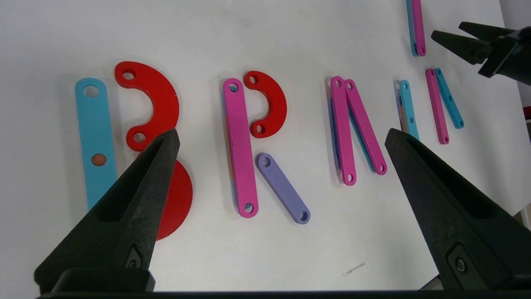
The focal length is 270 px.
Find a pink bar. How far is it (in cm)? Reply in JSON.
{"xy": [235, 100], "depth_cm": 25.2}
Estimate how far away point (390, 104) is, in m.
0.385
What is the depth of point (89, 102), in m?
0.194
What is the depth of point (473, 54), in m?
0.376
